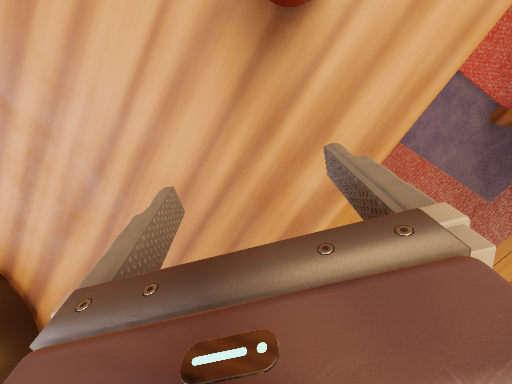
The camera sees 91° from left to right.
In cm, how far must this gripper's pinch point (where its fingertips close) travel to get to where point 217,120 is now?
11.5

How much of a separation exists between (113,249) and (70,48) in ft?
0.742

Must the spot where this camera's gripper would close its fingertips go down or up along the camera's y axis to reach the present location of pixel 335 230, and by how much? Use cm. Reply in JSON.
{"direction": "down", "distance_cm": 2.0}

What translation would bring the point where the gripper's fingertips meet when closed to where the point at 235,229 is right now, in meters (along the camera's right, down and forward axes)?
(-0.023, 0.058, 0.146)

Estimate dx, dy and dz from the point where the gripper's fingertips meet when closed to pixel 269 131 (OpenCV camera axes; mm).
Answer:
(19, -58, 91)

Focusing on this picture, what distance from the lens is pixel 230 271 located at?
0.228 ft

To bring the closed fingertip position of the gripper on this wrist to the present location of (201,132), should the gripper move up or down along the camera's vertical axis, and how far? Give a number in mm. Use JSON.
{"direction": "up", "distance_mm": 57}

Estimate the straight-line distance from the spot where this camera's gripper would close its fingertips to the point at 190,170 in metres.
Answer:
0.131

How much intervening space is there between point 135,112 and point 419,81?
0.973 ft

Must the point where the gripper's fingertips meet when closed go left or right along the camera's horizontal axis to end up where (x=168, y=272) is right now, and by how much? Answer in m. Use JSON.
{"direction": "left", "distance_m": 0.023}

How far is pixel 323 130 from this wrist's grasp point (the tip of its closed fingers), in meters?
0.136

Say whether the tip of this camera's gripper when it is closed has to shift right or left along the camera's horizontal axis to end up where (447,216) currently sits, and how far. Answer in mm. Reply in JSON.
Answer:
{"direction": "right", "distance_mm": 64}

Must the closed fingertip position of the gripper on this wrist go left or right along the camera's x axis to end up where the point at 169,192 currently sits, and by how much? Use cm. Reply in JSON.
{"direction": "left", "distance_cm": 5.6}

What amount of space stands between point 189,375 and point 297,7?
0.277 metres

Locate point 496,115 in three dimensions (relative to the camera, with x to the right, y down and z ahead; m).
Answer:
(0.661, -0.210, 0.692)

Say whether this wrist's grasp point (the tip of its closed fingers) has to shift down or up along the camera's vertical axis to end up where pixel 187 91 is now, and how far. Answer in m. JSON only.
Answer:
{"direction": "up", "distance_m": 0.094}

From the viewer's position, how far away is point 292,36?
0.239 meters

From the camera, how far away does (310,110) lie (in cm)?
26.9

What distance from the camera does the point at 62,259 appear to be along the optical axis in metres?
0.343

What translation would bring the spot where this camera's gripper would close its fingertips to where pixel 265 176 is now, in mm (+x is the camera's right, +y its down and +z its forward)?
(15, -10, 114)
